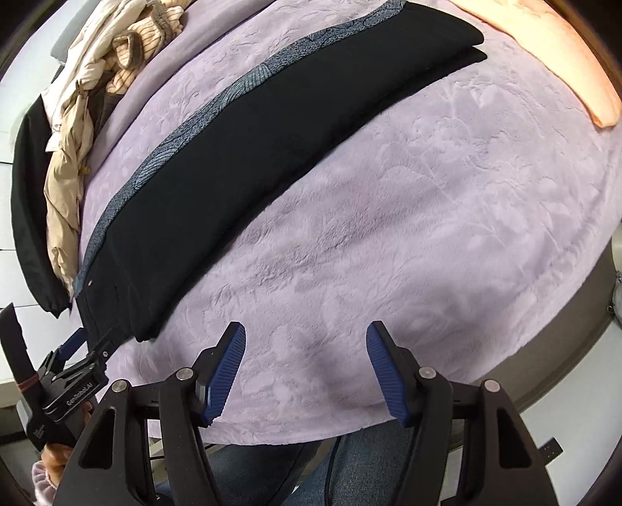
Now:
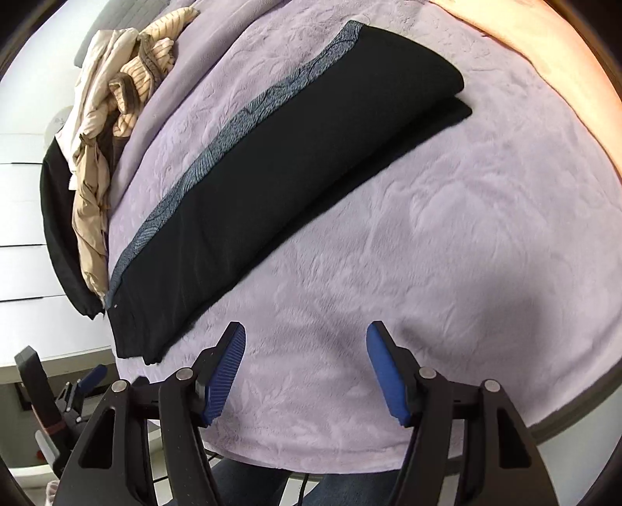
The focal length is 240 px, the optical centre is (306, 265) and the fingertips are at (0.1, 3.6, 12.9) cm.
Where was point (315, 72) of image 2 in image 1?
[369, 23]
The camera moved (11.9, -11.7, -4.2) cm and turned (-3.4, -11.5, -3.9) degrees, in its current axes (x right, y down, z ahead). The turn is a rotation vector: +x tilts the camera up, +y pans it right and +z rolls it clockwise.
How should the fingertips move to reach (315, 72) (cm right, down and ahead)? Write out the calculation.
In image 1: (369, 23)
Lens distortion: too large to triangulate
Depth ≈ 16.8 cm
Right of the camera ≈ 0.8 cm
Down from the camera ≈ -17.8 cm
Offset = (right, down, depth) - fingertips = (0.8, -17.8, 16.8) - (0.1, 3.6, 12.9) = (0.7, -21.4, 3.9) cm
Between the fingers? no
